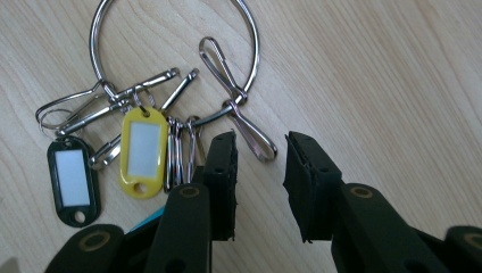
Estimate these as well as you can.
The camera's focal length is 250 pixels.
Q: I'd like to know the distance between the black tag at 73,176 and the yellow key tag at 144,124. (Unit: cm) Round it. Reply in plain English.
A: My estimate is 5cm.
Q: How wide is the yellow key tag at 144,124, for grasping purposes in cm? Round it. Reply in plain English.
A: 2cm
Q: Figure out the length of the yellow key tag at 144,124. (Unit: cm) Round it. Reply in plain English.
A: 5cm or so.
